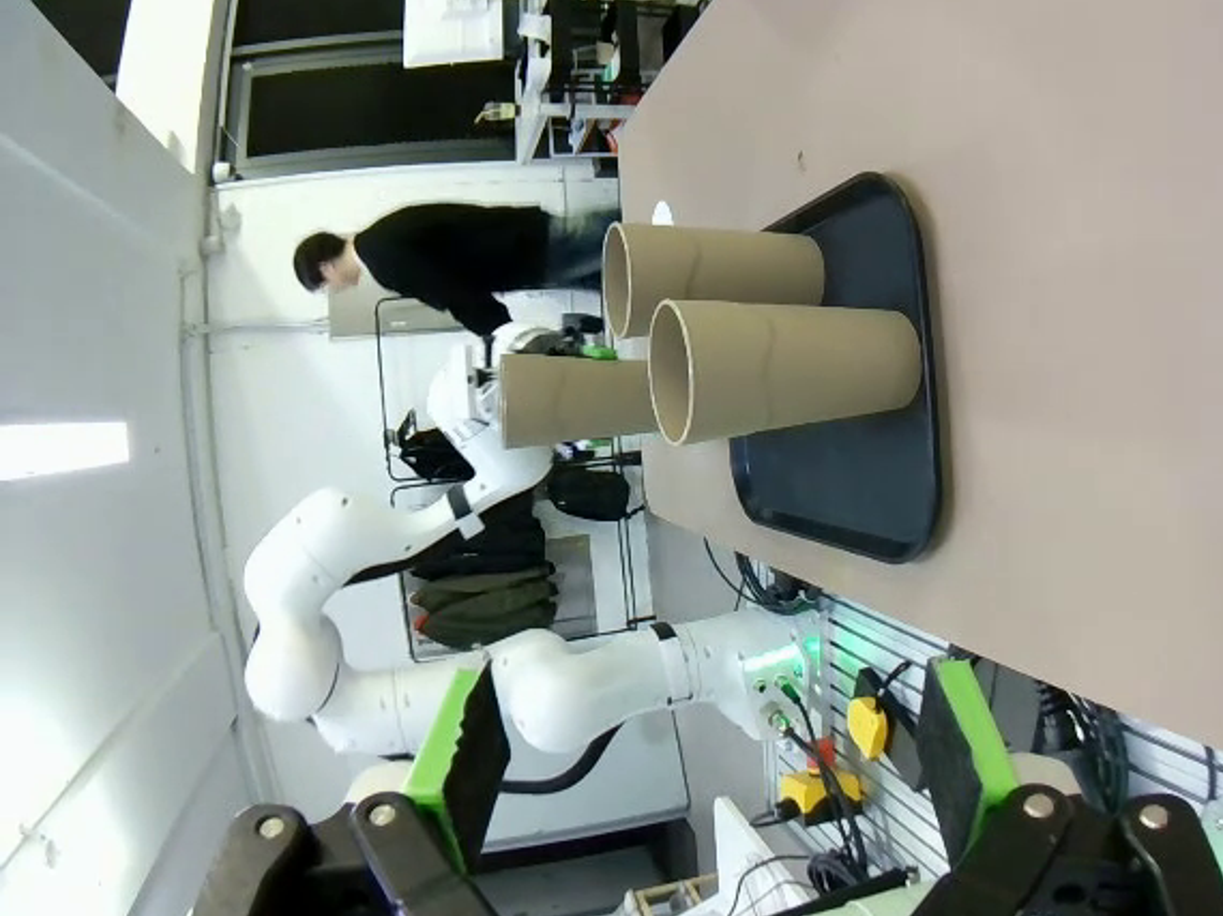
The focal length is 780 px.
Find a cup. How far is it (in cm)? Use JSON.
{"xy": [655, 262], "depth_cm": 54.2}
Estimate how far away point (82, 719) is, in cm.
193.0
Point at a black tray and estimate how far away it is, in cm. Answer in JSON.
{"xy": [850, 483], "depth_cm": 58.5}
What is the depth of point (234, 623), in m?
3.574
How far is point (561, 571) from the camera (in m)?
4.284
